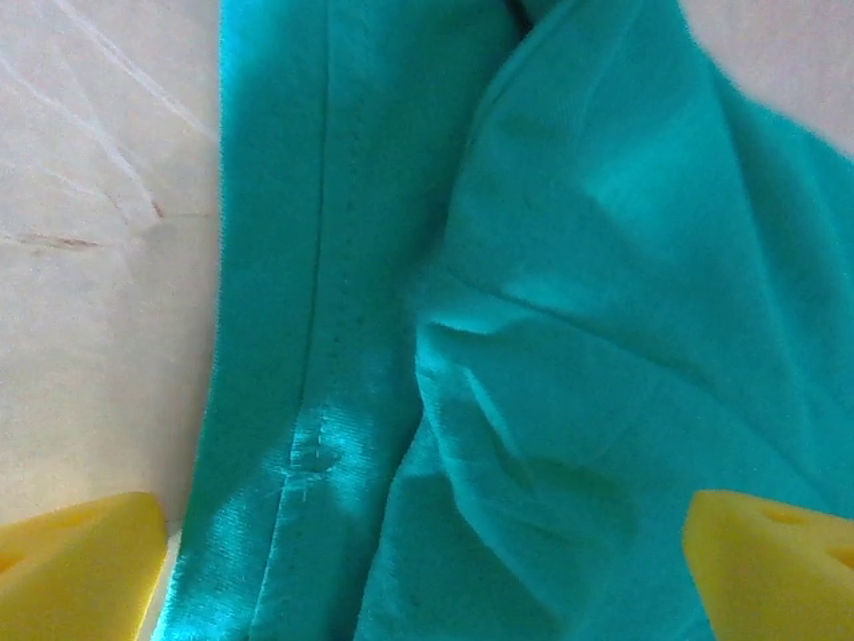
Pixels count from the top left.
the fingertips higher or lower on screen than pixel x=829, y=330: lower
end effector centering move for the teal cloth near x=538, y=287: 0.023 meters to the right / 0.033 meters up
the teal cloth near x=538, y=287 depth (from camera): 0.103 meters
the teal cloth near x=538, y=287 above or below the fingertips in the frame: above
